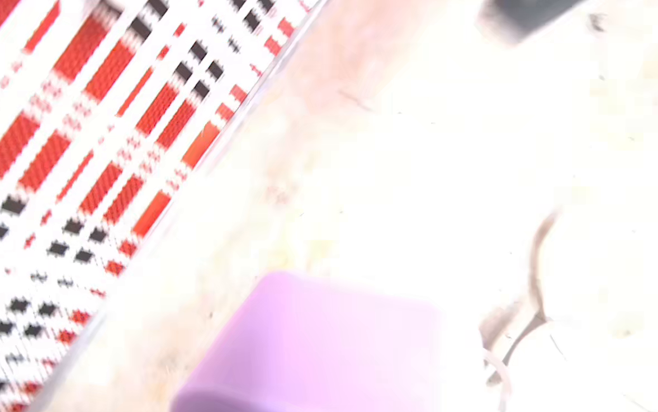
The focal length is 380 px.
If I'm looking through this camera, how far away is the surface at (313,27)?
around 52.0 centimeters

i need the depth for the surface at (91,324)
around 50.4 centimeters

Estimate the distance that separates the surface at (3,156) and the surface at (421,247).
around 42.4 centimeters

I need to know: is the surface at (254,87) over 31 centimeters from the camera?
yep

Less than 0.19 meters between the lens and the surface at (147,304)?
nope

